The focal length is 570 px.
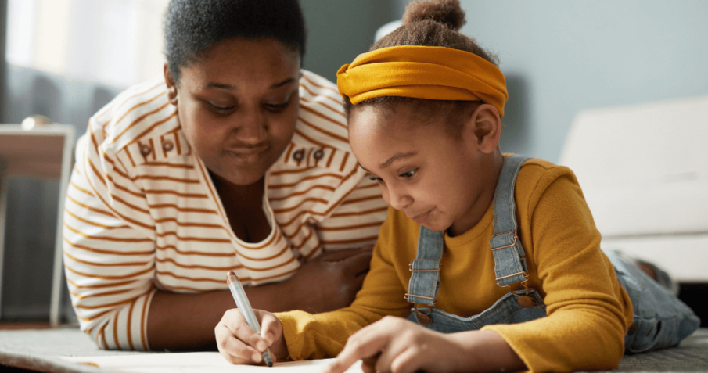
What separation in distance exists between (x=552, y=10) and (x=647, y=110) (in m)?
0.72

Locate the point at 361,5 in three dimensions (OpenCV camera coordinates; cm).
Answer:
(4, -101, 317)

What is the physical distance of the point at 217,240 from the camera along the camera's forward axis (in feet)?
3.18

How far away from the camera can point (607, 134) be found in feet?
7.30

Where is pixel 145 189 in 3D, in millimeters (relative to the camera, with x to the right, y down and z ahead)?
(-338, 5, 930)

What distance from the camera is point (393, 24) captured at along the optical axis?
2532 mm

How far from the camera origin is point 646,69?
239 centimetres

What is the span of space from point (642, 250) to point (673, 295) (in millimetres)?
602

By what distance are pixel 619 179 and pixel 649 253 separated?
2.04 ft

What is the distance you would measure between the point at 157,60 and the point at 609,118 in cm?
183

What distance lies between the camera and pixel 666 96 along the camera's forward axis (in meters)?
2.34

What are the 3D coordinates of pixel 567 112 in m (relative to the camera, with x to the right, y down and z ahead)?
(0.97, -0.33, 2.60)

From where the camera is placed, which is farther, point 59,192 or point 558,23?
point 558,23

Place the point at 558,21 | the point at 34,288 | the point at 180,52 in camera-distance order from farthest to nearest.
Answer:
1. the point at 558,21
2. the point at 34,288
3. the point at 180,52

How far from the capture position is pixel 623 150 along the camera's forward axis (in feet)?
7.04

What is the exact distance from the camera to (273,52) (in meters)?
0.83

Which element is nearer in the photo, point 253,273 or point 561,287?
point 561,287

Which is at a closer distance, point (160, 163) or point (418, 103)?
point (418, 103)

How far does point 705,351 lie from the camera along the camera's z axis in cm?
81

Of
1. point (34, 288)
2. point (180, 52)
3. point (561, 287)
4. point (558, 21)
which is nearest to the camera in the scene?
point (561, 287)

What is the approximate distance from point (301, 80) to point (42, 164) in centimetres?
122

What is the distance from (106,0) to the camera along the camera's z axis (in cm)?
218

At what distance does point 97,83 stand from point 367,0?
62.9 inches
